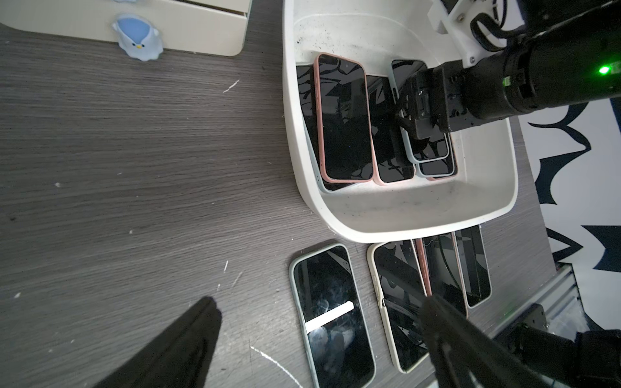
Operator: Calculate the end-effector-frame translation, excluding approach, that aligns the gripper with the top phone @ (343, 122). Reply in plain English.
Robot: For the TCP to aim directly at the top phone @ (343, 122), the required in-plane correction is 35 millimetres to the right and 35 millimetres up.
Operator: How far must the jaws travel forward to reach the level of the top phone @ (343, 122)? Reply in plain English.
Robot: Counting only the direction the gripper points, the top phone @ (343, 122) is ahead of the jaw tips by 208 millimetres.
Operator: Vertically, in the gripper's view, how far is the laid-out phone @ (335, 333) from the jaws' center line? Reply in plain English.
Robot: On the wrist cam picture, the laid-out phone @ (335, 333) is away from where the fingers aim, vertically, by 153 millimetres down.
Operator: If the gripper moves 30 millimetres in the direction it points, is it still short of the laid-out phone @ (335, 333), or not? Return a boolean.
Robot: true
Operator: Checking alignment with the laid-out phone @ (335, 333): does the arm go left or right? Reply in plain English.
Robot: To line up with the laid-out phone @ (335, 333), the gripper must shift right.
